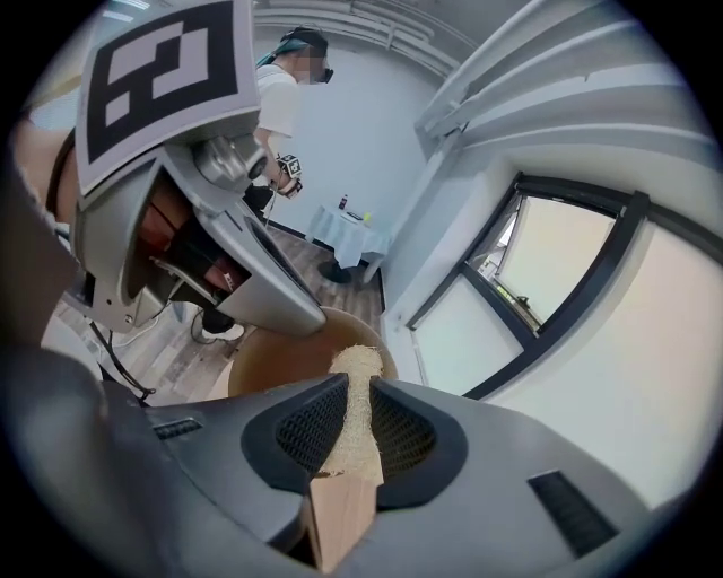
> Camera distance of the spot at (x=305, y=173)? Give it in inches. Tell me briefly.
Seen from the camera, the spot at (x=305, y=173) lies at a depth of 72.0 inches.
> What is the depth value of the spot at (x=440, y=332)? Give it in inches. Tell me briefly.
The spot at (x=440, y=332) sits 50.9 inches from the camera.
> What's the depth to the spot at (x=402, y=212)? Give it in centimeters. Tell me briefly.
Relative to the camera, the spot at (x=402, y=212) sits at a depth of 171.6 centimeters.
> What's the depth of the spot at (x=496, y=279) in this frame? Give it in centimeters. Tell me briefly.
Along the camera's viewing axis, the spot at (x=496, y=279) is 121.4 centimeters out.
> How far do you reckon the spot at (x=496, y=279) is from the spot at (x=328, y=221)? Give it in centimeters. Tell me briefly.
distance from the spot at (x=496, y=279) to the spot at (x=328, y=221) is roughly 151.9 centimeters
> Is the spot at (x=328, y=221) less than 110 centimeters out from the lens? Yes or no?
No
